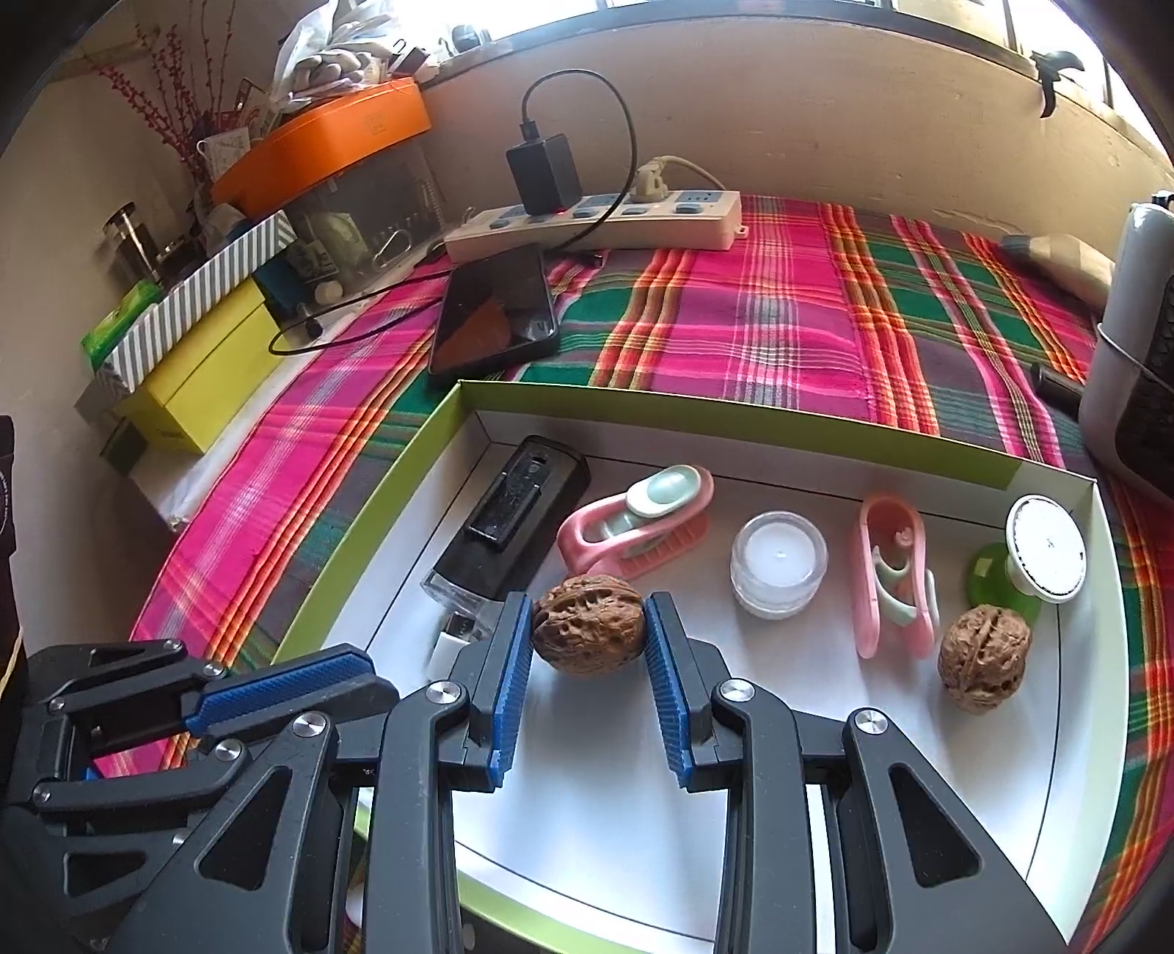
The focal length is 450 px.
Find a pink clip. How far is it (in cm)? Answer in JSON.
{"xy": [679, 531], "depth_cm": 13.8}
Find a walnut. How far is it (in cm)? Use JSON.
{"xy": [588, 624], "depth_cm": 10.7}
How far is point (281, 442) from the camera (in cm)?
25.3
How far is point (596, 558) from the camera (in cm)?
12.3
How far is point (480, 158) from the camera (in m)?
0.410
